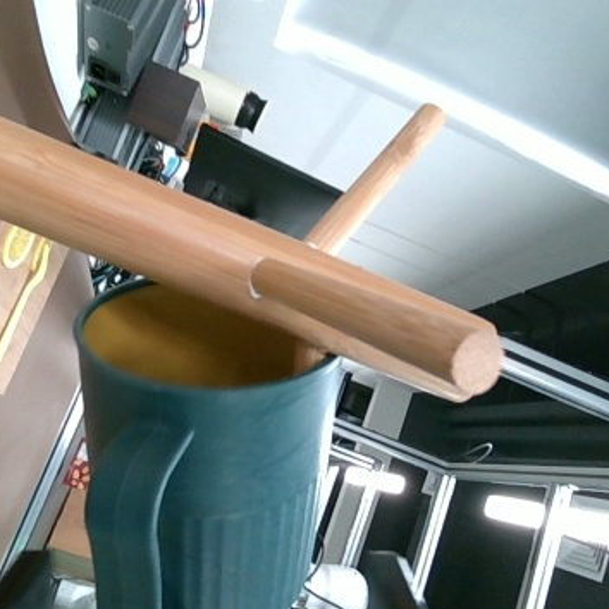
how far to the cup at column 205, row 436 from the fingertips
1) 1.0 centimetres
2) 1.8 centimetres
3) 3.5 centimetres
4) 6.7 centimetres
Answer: 3
